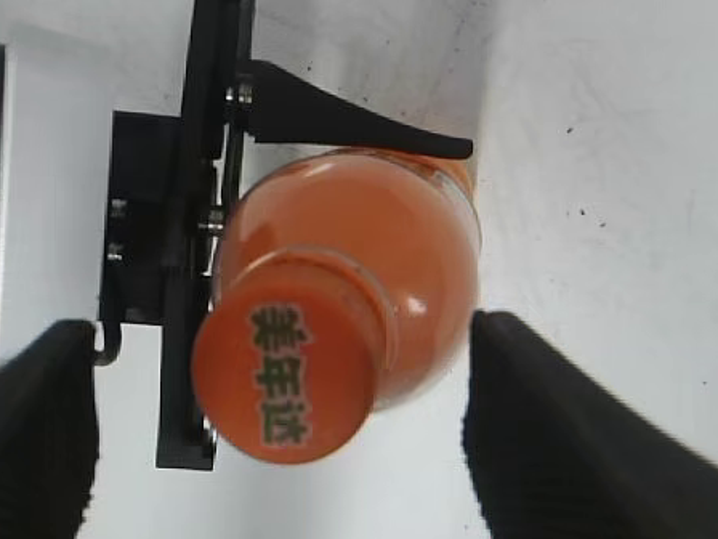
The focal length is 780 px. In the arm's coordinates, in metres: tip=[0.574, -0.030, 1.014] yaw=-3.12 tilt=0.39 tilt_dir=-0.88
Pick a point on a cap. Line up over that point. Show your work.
Cap: at (287, 377)
Where the gripper would land: (283, 376)
Offset right in the picture ≈ 0.002 m
Offset up in the picture ≈ 0.001 m
Picture right, in the arm's axes = (cos(yaw), sin(yaw)) = (cos(-3.12), sin(-3.12)) = (-1.000, -0.022)
Picture up, in the arm's axes = (-sin(yaw), cos(yaw)) = (0.022, -1.000)
Move = offset right × picture right + offset up × picture up = 0.002 × (-1.000, -0.022) + 0.001 × (0.022, -1.000) = (-0.002, -0.001) m
Goal = tip + move = (0.574, -0.030) + (-0.002, -0.001) = (0.572, -0.031) m
Distance to move = √((-0.002)² + (-0.001)²) = 0.002 m
Lined up to begin with (within 0.02 m)? 0.002 < 0.02, so yes
